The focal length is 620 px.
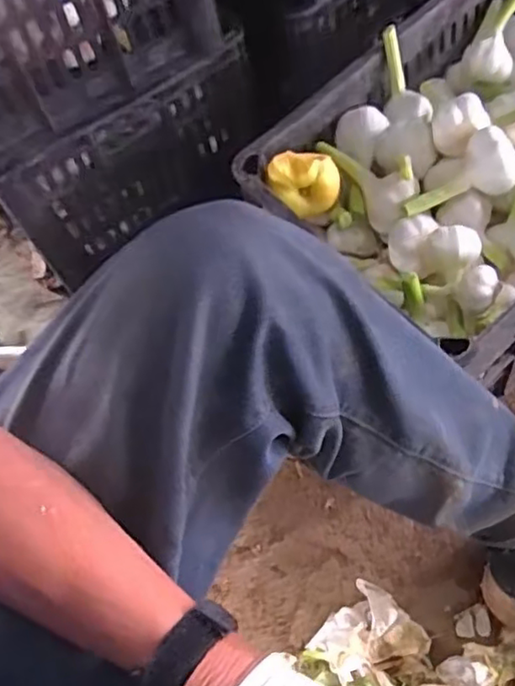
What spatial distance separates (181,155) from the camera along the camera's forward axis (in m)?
0.78

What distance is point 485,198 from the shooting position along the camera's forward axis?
0.60 meters

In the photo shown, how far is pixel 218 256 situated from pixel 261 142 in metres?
0.33

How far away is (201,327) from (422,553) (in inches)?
16.49

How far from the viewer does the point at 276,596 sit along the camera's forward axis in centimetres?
62.6

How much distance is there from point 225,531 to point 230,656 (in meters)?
0.14

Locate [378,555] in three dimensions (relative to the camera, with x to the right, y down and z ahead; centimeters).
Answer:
(13.1, 23.0, 62.6)

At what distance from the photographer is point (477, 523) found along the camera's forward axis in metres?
0.48

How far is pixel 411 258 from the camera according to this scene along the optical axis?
594 millimetres

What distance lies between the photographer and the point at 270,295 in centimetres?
34.1

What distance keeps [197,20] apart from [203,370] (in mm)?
438

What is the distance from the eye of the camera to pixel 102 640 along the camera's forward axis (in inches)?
12.04

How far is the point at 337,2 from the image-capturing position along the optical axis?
733mm

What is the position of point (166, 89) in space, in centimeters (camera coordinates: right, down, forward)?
(-7.9, -22.9, 69.4)

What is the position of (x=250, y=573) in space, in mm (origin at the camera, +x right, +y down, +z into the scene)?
(-7, 252, 640)

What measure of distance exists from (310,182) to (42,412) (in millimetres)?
343

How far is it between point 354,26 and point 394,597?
640mm

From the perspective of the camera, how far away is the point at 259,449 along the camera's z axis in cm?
35.7
